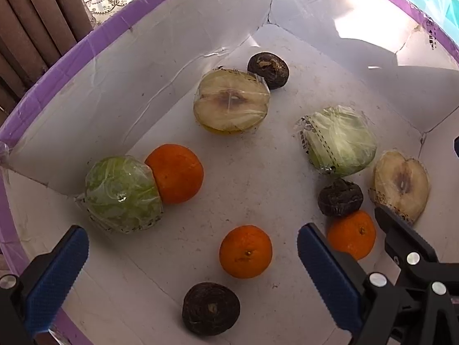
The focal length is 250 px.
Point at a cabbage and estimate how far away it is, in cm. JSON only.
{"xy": [120, 197], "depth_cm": 15.6}
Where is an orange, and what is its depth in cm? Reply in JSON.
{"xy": [247, 250], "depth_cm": 15.6}
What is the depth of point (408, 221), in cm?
15.0
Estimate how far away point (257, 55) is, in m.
0.228
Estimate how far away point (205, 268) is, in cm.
18.2
